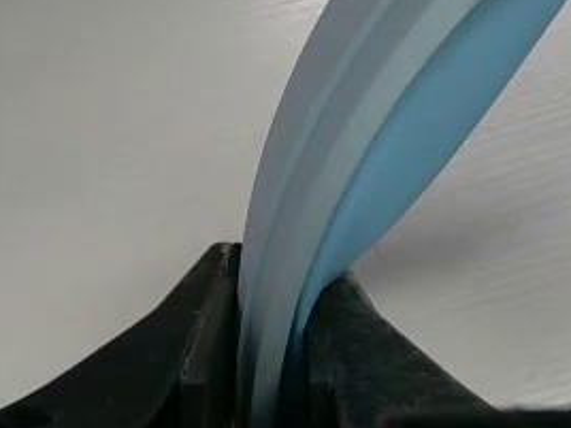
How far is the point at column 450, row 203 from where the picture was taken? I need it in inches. 13.2 inches
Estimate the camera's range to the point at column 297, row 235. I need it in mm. 98 millimetres
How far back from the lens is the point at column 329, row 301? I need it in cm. 11.2 centimetres
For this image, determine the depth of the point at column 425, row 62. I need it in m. 0.092 metres
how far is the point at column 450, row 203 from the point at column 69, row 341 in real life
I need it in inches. 6.4 inches
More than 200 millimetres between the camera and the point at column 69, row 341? yes
